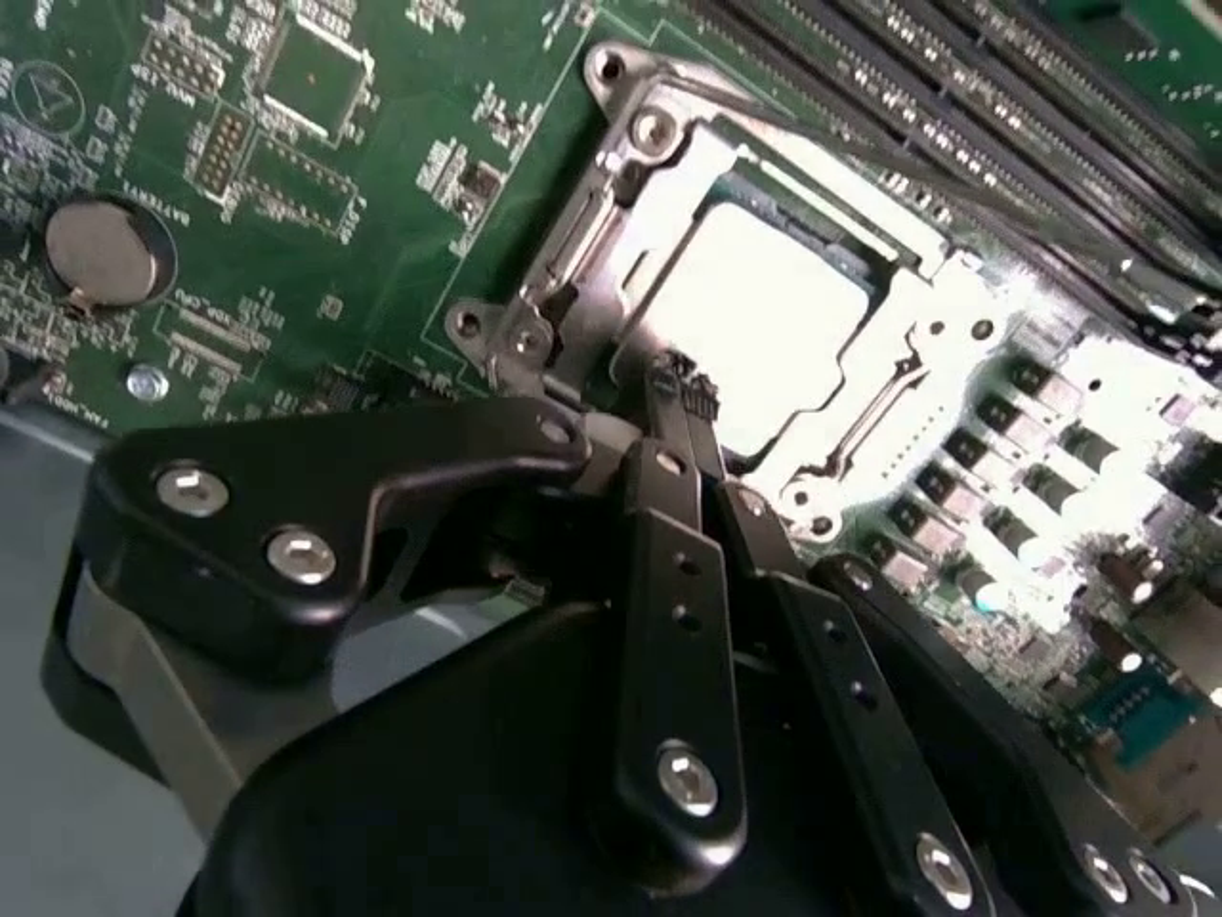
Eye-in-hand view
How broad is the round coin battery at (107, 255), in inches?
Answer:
0.9 inches
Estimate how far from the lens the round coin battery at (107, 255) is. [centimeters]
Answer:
14.2 centimeters
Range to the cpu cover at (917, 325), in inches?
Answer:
6.1 inches
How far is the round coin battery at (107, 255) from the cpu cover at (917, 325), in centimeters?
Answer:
16.0 centimeters
